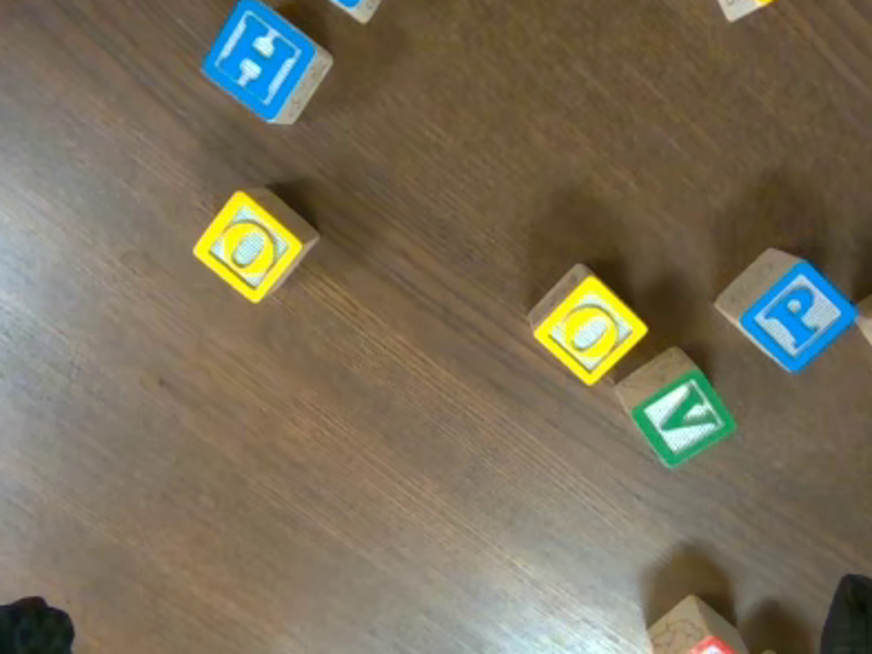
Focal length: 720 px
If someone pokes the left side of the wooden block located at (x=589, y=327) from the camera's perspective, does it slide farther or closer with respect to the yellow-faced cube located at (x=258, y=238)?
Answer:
Farther.
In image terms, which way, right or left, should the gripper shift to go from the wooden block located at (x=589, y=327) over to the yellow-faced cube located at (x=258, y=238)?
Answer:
Left.
